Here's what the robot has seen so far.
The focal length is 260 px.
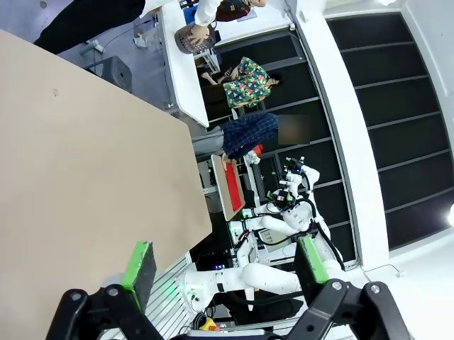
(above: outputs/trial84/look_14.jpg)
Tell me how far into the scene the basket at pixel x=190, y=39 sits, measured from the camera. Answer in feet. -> About 5.0 feet from the camera.
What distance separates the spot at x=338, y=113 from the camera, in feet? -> Maybe 14.1 feet.
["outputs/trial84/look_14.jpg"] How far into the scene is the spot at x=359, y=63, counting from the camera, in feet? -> The spot at x=359, y=63 sits about 13.6 feet away.
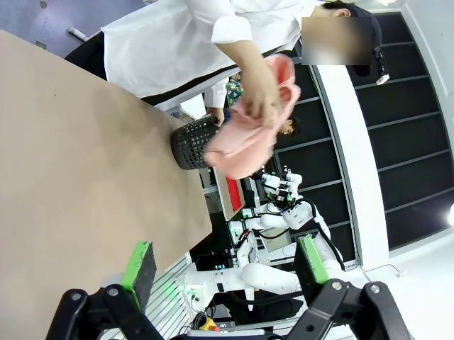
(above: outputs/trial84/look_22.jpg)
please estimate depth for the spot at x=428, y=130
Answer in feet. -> Close to 12.6 feet.
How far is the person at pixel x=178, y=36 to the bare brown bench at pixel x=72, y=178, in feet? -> I get 1.6 feet.
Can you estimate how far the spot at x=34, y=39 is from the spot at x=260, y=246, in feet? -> About 10.8 feet.
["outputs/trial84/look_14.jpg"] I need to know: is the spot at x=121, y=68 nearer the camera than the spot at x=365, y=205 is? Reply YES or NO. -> YES.
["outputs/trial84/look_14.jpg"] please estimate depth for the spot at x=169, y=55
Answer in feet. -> The camera is 4.4 feet from the spot at x=169, y=55.
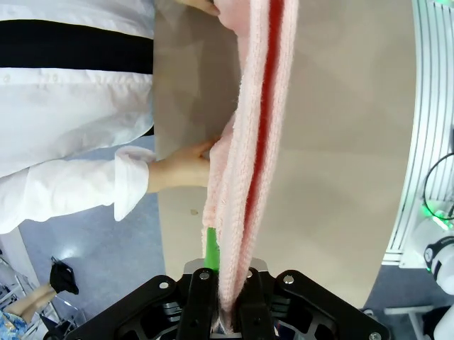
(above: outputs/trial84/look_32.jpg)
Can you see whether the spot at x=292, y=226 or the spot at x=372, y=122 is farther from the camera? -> The spot at x=292, y=226 is further.
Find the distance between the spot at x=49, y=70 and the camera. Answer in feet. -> 1.0 feet.
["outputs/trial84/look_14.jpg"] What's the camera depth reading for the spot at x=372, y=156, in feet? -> 13.7 feet, roughly.
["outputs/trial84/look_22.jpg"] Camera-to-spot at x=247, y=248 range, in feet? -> That's 8.4 feet.
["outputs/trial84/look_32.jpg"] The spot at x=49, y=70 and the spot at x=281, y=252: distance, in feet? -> My estimate is 2.1 feet.
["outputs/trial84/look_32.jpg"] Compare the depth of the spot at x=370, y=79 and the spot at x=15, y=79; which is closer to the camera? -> The spot at x=15, y=79, I think.
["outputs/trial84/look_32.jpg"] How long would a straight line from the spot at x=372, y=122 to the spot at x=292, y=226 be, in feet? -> Roughly 1.0 feet in a straight line.
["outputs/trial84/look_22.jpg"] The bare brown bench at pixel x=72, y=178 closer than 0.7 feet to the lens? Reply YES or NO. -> NO.
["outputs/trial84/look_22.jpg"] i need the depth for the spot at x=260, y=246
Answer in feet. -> I'd say 10.8 feet.
